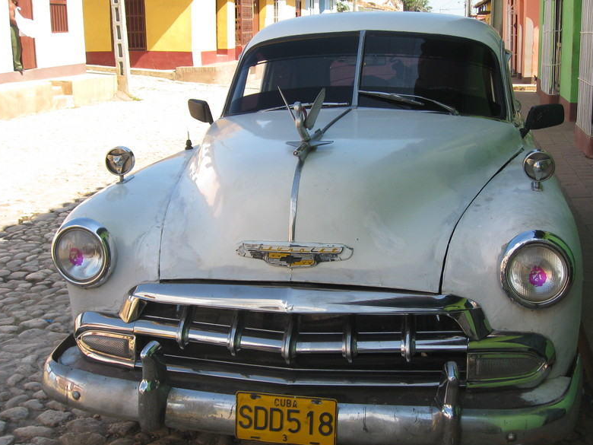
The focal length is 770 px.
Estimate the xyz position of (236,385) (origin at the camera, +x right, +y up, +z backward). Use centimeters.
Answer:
(-20, -55, -261)

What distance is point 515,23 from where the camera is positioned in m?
30.4

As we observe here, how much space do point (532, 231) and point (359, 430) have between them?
0.86 m

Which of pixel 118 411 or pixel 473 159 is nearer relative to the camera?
pixel 118 411

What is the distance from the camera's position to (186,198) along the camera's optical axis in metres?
3.02

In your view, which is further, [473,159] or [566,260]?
[473,159]

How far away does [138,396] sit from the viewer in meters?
2.59

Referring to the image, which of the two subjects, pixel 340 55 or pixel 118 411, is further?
pixel 340 55

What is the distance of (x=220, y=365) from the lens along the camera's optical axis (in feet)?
8.79

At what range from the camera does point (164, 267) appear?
2.78 meters

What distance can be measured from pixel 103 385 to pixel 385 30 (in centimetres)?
235

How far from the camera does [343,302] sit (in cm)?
249

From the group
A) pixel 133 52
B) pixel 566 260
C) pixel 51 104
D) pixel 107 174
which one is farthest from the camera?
pixel 133 52

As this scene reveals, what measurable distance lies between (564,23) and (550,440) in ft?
37.0

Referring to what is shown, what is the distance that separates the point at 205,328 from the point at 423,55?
1986mm

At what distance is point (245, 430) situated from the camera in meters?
2.54

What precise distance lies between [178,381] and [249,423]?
30 centimetres

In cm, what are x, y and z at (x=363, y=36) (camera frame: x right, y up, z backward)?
(35, 96, -398)

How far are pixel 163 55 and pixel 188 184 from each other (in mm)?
22025

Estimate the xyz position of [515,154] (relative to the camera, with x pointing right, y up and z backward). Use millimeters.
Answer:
(1007, 315, -3523)

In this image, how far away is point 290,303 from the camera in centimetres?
250

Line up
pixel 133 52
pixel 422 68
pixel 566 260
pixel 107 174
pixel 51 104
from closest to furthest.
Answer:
pixel 566 260
pixel 422 68
pixel 107 174
pixel 51 104
pixel 133 52

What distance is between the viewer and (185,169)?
332 cm
